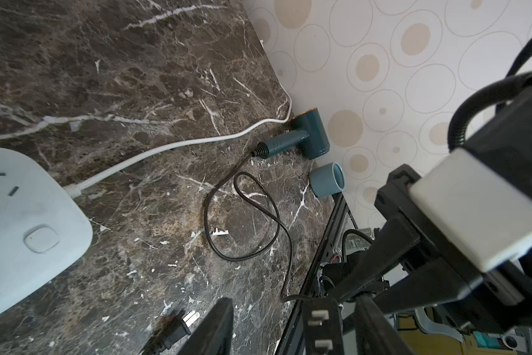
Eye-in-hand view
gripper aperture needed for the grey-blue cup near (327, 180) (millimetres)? 97mm
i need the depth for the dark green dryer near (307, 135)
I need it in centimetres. 53.3cm
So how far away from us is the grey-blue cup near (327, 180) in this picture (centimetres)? 54.7cm
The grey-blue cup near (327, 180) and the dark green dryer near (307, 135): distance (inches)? 4.6in
